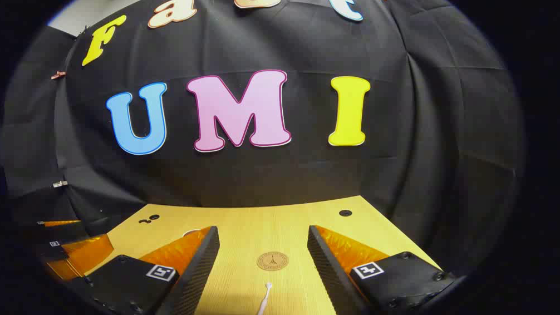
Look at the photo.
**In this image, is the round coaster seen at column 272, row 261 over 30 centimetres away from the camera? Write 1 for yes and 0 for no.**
1

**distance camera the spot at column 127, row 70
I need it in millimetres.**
Estimated at 440 millimetres.

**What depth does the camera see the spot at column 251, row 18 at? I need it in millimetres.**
Approximately 471 millimetres.

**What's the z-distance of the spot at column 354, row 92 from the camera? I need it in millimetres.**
It's about 613 millimetres away.

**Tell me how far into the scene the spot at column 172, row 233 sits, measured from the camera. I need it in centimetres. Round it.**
Its depth is about 53 centimetres.

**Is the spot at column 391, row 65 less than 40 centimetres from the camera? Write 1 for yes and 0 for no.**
0

